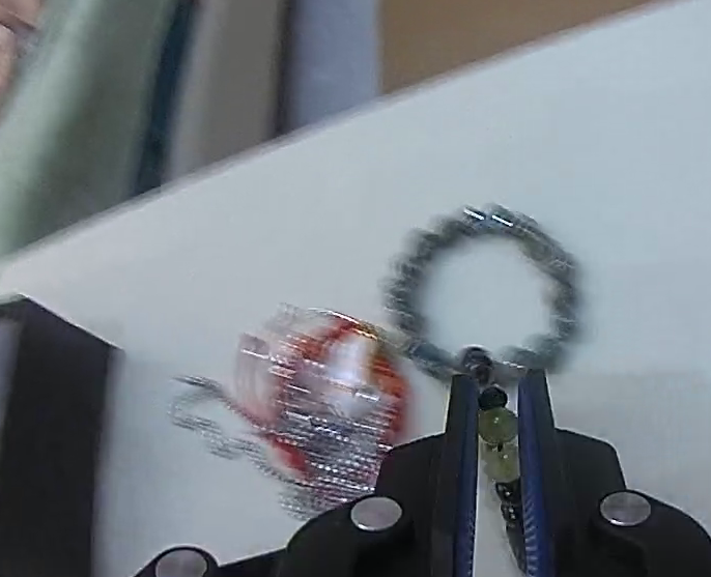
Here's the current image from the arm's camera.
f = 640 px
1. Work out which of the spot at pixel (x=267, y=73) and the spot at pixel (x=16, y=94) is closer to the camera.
spot at pixel (x=16, y=94)
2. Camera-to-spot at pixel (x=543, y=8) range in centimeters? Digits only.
85.4
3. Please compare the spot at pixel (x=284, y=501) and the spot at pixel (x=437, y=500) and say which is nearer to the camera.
spot at pixel (x=437, y=500)
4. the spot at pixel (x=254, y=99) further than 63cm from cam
yep
